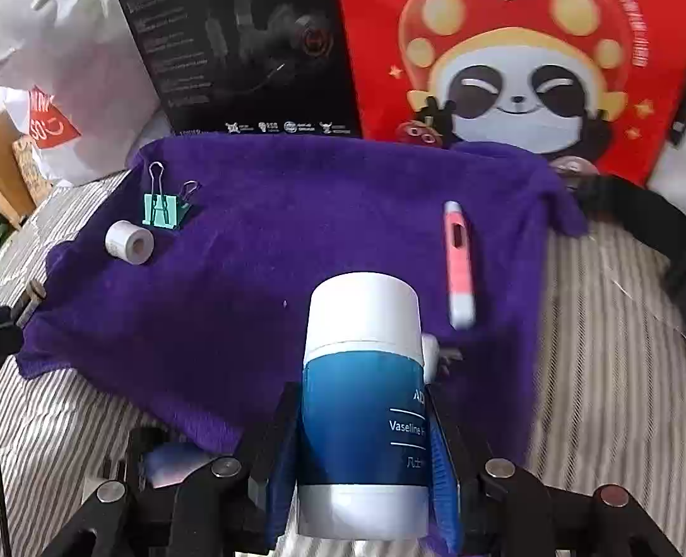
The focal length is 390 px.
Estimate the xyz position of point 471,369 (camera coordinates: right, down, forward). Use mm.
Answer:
(64, 45, 183)

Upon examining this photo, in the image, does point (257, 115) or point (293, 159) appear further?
point (257, 115)

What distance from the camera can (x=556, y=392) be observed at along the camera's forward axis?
0.567 ft

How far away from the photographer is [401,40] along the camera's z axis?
21.4 centimetres

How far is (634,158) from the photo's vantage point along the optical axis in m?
0.210

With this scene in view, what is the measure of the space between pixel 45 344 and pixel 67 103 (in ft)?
0.732

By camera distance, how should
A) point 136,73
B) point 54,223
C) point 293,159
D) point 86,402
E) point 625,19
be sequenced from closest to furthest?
point 625,19, point 86,402, point 293,159, point 136,73, point 54,223

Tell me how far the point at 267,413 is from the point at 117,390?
0.084 metres

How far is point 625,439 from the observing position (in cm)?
14.8

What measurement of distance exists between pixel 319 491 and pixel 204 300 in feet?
0.600

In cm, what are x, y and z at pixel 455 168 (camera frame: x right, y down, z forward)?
(7.2, -7.2, 23.7)

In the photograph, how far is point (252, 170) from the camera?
29.8 centimetres

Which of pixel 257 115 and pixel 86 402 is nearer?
pixel 86 402

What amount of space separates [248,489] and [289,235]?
0.671 feet

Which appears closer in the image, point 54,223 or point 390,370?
point 390,370

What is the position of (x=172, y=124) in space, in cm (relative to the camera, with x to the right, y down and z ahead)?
(-18.0, -16.2, 35.7)

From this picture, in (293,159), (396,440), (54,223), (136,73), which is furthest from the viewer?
(54,223)

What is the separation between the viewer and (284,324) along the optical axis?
22.0cm

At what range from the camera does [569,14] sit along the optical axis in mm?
156

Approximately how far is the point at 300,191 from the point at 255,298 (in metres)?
0.094

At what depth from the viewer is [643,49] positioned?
14.9 centimetres

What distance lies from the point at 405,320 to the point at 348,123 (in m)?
0.242

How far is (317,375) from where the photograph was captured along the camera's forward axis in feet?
0.327
